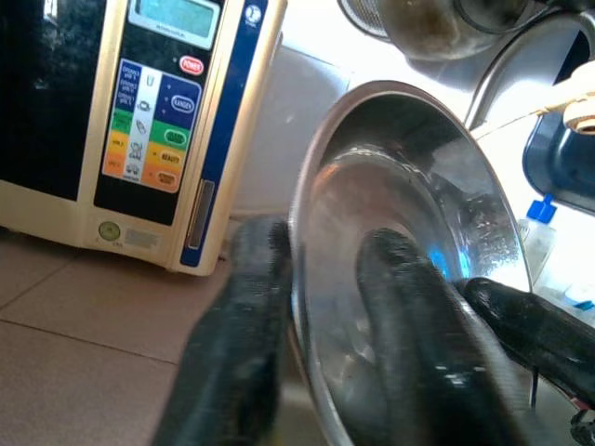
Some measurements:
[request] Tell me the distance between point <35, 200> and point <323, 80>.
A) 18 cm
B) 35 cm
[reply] B
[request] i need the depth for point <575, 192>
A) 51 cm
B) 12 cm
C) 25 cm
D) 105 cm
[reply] A
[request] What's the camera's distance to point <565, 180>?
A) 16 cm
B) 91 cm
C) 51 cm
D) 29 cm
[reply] C
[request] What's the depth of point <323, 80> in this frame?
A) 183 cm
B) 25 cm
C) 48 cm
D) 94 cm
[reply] C
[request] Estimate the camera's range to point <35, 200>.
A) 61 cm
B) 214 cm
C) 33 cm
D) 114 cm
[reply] C
